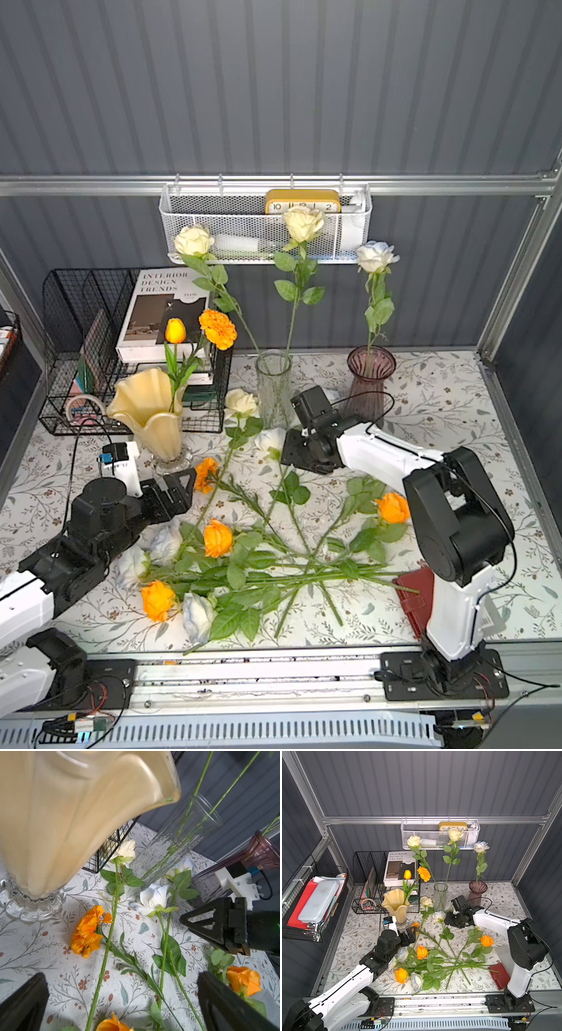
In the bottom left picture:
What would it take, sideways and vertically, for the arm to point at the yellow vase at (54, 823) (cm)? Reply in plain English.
3.9 cm to the left and 7.9 cm up should do it.
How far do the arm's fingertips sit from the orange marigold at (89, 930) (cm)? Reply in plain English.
About 13.7 cm.
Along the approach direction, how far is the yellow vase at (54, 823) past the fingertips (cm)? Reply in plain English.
3.8 cm along the approach axis.
